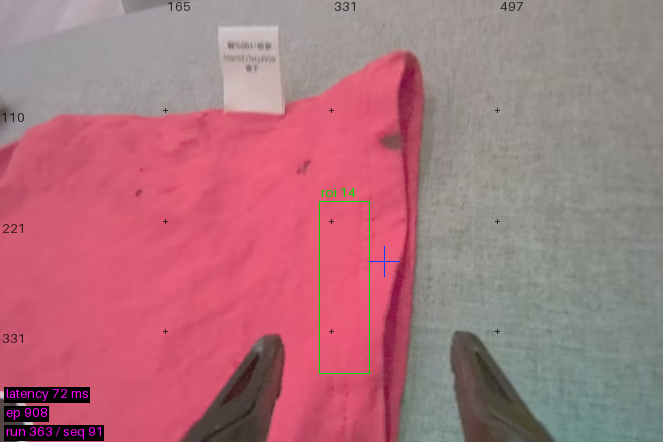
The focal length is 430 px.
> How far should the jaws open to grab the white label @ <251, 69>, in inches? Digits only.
1.1
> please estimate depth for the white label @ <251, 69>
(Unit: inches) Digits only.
7.2
